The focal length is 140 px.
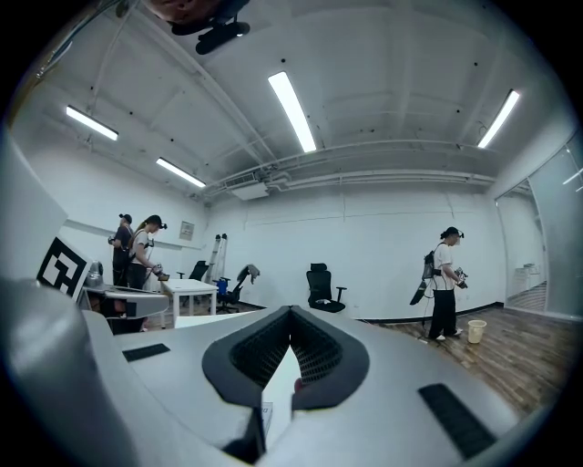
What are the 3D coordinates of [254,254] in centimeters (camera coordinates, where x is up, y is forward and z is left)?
(-42.2, 324.4, 93.4)

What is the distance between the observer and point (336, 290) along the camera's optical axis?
8.127 feet

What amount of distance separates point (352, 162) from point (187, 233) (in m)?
4.743

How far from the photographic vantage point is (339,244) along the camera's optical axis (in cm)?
263.6

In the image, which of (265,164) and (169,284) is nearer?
(169,284)

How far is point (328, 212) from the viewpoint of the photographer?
9.351ft

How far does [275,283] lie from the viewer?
2.914 m

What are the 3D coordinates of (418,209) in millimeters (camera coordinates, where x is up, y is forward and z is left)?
(569, 2173, -2525)

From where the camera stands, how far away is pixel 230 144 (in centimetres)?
234.1

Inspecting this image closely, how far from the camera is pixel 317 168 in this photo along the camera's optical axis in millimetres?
2925

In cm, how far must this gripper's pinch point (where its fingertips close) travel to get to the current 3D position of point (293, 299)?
287.6

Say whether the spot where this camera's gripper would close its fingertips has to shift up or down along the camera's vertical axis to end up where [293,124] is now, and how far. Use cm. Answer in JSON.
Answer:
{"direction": "up", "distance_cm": 148.4}

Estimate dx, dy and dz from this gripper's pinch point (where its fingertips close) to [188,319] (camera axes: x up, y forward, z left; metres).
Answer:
(-0.413, 0.492, 0.590)

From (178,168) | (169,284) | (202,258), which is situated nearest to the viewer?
(169,284)

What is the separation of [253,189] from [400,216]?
10.441 ft

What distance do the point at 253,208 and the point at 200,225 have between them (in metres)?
1.921

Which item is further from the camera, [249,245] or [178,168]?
[249,245]

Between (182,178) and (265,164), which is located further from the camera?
(182,178)

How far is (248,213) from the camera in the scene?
3597 mm

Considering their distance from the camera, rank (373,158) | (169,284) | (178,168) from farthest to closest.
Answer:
(373,158), (178,168), (169,284)

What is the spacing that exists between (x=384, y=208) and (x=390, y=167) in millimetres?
981

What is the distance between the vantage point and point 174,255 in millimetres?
3064

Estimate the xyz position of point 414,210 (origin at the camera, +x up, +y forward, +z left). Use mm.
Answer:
(549, 2202, -2443)

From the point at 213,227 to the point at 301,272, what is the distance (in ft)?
10.177

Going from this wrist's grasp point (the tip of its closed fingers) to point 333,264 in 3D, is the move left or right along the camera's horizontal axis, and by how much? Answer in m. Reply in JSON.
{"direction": "right", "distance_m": 0.801}

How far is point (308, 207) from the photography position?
9.958 feet

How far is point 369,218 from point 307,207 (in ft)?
4.391
